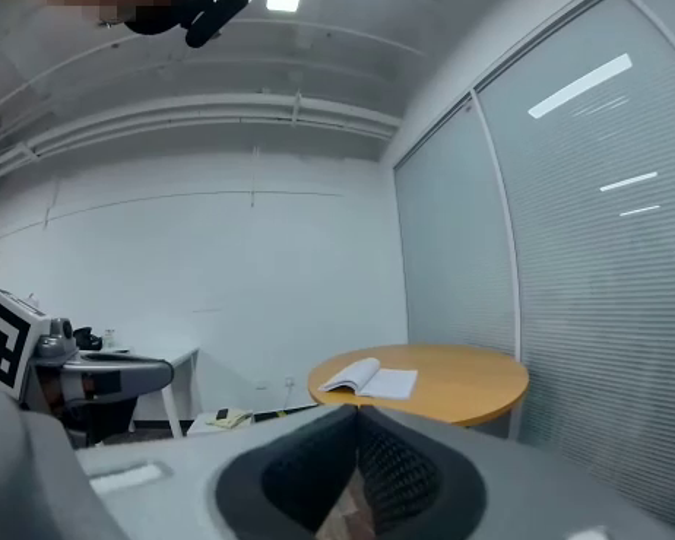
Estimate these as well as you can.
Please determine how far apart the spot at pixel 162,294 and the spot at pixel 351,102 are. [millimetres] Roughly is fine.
2753 mm
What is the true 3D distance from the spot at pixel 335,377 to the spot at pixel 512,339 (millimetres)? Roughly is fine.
973 mm
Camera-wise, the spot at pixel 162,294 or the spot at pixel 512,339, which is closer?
The spot at pixel 512,339
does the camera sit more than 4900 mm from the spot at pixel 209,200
No
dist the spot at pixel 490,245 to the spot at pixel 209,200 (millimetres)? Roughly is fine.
2357 mm
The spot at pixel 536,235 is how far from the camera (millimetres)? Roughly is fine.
846 mm
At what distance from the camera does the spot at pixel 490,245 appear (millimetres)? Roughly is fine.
1137 mm
